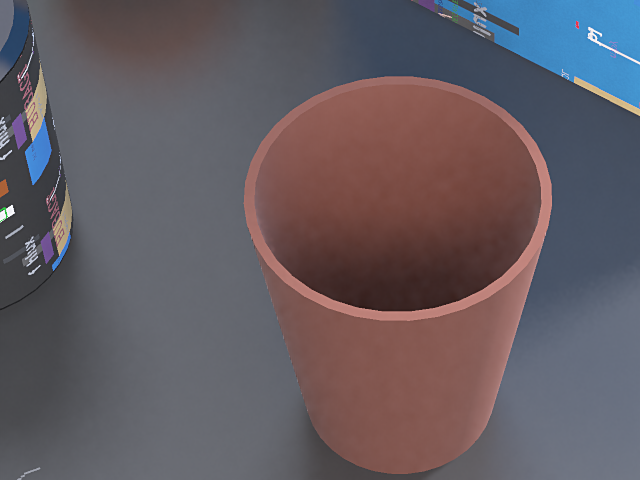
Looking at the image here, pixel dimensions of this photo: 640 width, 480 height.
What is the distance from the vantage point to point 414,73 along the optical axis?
0.758 meters

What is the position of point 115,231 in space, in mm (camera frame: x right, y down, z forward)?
(-70, -3, 721)

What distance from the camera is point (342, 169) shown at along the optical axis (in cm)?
63.8

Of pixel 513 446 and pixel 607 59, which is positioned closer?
pixel 513 446

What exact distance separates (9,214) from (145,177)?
79 millimetres

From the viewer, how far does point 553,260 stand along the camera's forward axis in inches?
27.85

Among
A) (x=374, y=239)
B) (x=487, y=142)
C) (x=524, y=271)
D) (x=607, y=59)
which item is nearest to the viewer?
(x=524, y=271)

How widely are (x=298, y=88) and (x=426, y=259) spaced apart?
11.3cm

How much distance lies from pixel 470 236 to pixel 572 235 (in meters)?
0.073

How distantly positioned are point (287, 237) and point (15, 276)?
0.351 ft

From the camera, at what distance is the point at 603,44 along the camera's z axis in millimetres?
727

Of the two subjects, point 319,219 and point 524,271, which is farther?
point 319,219

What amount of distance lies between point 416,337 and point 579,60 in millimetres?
198

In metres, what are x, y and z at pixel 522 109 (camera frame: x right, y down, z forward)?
(0.072, -0.046, 0.747)

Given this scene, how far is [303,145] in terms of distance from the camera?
2.037 feet

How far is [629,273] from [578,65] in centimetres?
8.4

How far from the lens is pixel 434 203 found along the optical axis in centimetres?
65.1

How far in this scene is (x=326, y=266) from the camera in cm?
66.2

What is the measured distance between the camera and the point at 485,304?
1.885ft

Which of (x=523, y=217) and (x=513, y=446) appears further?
(x=513, y=446)

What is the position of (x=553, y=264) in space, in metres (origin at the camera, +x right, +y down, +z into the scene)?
(0.078, 0.008, 0.706)

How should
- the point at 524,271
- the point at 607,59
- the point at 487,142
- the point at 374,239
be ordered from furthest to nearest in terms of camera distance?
the point at 607,59
the point at 374,239
the point at 487,142
the point at 524,271

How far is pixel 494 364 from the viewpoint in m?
0.621
